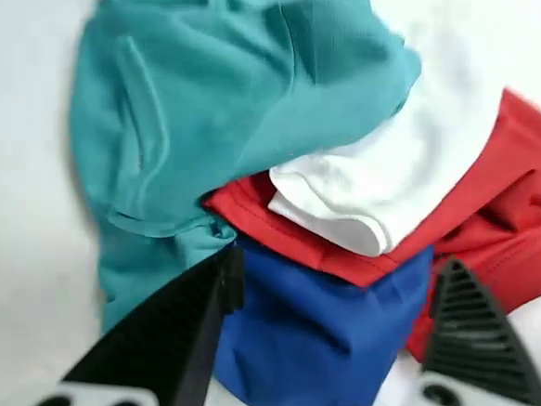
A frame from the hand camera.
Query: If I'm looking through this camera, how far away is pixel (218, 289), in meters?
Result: Approximately 0.116 m
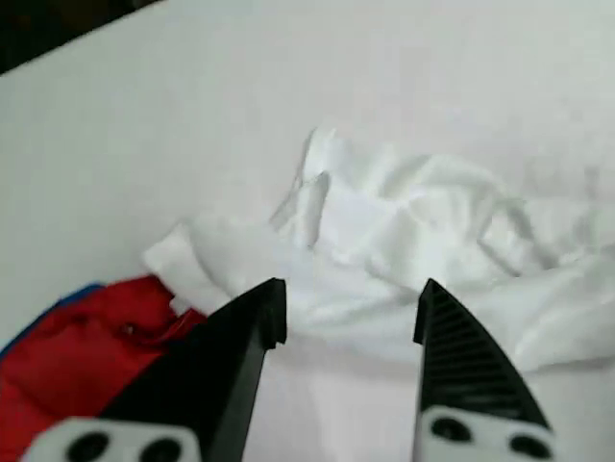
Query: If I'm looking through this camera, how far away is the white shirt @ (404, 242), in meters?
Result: Approximately 0.334 m
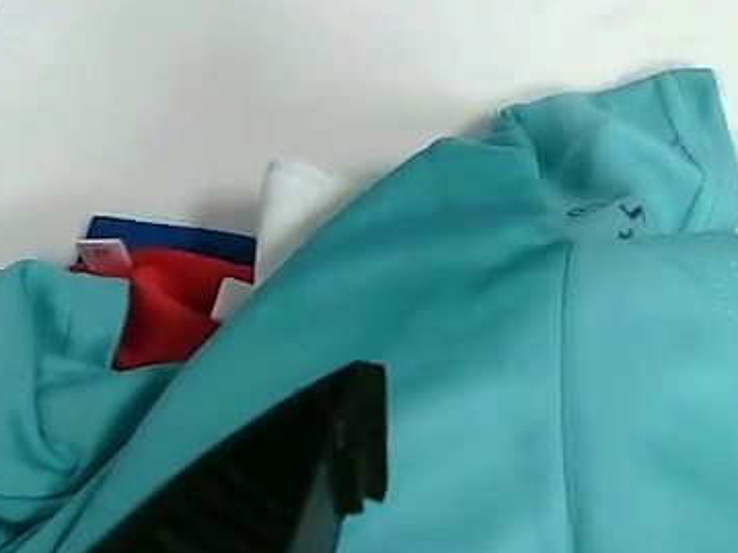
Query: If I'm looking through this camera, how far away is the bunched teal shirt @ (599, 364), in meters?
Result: Approximately 0.206 m
